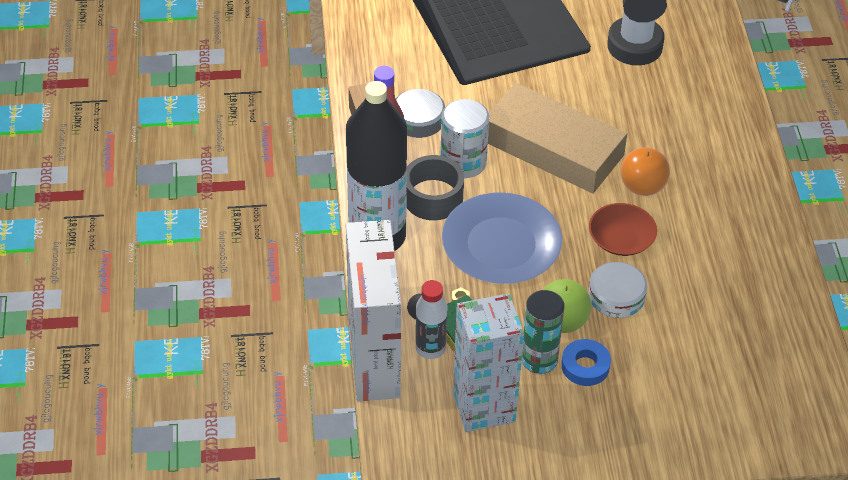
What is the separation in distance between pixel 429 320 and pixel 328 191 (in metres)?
1.165

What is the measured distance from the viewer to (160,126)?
3675mm

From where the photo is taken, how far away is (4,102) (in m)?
3.715

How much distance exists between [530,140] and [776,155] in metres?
0.403

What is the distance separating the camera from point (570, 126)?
2740mm

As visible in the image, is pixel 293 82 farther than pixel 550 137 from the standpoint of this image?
Yes

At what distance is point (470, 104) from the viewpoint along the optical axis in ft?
8.813

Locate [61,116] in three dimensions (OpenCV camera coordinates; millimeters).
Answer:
(-774, -264, 3690)

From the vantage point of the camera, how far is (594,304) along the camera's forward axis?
2.557m

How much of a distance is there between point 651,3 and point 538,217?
424 millimetres

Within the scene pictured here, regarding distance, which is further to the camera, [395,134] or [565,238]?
[565,238]

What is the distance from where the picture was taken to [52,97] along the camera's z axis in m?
3.727

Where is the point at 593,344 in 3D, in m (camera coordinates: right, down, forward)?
(0.245, 0.151, 2.499)

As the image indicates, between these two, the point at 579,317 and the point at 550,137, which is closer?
the point at 579,317

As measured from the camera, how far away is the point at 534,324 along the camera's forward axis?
240.2 centimetres

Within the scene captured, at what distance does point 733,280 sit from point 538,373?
0.351 meters

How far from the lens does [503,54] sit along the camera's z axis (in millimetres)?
2903
